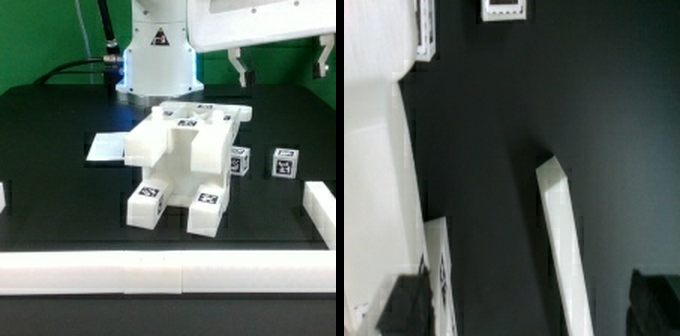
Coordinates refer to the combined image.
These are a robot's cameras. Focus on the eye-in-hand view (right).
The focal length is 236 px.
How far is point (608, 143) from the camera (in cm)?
23.8
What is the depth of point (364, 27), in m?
0.102
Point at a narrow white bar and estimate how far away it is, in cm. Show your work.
Location: (562, 248)
Edge pixels: (551, 250), (579, 244)
Span in the image = √((579 − 551)² + (250 − 244)²) = 29 px
True span ≈ 2.5 cm
Depth = focal length × true span / span in the image = 236 × 2.5 / 29 = 20.3 cm
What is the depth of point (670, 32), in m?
0.226
